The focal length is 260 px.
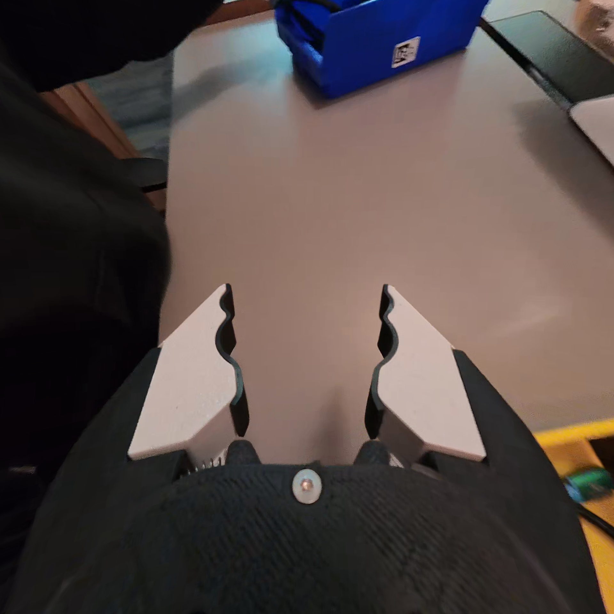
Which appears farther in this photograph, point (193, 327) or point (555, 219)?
point (555, 219)

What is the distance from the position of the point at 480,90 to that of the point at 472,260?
1.036 feet

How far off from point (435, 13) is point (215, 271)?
48.8cm

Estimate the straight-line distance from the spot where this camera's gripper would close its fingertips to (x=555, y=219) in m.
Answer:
0.328

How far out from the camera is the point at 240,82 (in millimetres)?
484

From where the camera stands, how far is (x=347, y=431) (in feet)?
0.759

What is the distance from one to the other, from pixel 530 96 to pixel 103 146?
1.931 ft

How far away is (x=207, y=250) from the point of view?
13.11 inches

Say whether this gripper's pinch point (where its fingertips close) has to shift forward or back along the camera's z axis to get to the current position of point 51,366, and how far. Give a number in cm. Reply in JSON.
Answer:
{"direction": "forward", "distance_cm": 5.8}

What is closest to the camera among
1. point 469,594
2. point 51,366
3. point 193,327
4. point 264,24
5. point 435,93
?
point 469,594

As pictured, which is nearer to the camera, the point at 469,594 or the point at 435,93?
the point at 469,594

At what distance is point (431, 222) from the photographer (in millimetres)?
312

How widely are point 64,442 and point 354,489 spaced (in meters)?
0.350

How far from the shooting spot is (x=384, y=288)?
0.415 ft

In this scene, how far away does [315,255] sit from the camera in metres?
0.311

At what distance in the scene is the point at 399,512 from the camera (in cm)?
4.6

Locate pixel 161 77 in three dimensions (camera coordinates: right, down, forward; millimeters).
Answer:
(-1137, -1798, 2016)

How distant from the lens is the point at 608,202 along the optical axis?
29.5 cm

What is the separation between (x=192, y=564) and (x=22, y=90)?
1.223 ft

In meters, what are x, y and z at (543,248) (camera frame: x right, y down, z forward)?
(0.258, -0.064, 0.281)

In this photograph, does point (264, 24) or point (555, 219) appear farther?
point (264, 24)

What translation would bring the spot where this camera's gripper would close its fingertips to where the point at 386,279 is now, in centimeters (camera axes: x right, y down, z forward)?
(8.9, -1.7, 13.6)

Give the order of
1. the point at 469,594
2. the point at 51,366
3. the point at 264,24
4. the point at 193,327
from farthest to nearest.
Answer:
1. the point at 264,24
2. the point at 51,366
3. the point at 193,327
4. the point at 469,594

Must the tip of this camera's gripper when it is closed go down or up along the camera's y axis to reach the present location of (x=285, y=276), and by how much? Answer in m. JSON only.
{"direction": "up", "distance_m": 0.021}

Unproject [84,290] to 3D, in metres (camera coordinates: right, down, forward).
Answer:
(-0.186, -0.014, 0.215)

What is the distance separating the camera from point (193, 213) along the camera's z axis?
362 mm

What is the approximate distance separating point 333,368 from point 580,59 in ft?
2.010
